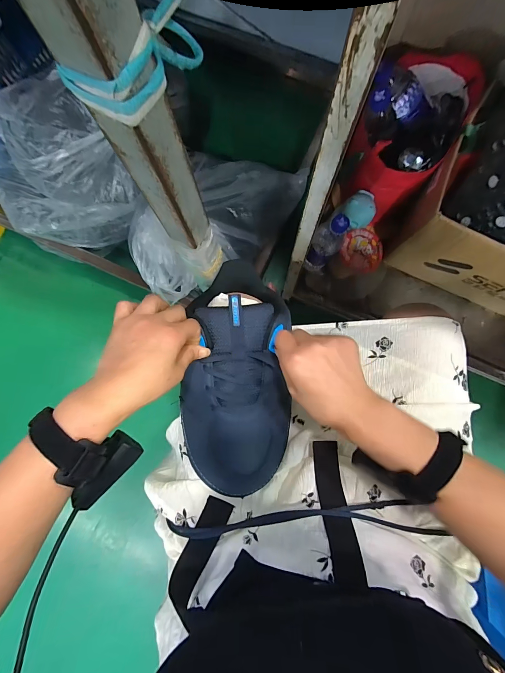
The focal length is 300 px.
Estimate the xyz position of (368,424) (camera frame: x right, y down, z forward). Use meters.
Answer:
(0.105, 0.080, 0.277)

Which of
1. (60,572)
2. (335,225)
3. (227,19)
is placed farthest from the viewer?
(227,19)

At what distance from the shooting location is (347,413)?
281 mm

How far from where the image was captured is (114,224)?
782 mm

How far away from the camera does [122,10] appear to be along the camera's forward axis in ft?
0.383

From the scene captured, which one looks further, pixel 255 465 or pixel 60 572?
pixel 60 572

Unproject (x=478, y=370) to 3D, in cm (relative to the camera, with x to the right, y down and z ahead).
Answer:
(56.3, 8.5, 75.8)

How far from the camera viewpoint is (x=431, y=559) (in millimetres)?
339

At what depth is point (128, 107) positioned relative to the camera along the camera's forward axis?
141mm

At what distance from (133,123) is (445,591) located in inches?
19.45

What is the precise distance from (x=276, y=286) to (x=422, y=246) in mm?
380

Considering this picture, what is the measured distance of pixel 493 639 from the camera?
0.356m

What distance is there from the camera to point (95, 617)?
737 mm

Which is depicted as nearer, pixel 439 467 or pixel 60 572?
pixel 439 467

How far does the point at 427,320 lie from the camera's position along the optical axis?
403mm

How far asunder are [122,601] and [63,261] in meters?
0.981

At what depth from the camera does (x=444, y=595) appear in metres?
0.323

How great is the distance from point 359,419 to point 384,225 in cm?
65.5

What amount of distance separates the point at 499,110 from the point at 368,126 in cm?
24.0

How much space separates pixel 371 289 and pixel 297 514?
602 millimetres

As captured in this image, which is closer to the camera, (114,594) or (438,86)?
(438,86)

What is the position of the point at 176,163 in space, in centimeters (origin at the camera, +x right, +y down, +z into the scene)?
(-4.9, -11.3, 19.9)

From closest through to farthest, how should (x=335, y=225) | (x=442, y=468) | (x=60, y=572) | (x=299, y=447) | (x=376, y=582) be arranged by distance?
(x=442, y=468), (x=376, y=582), (x=299, y=447), (x=335, y=225), (x=60, y=572)
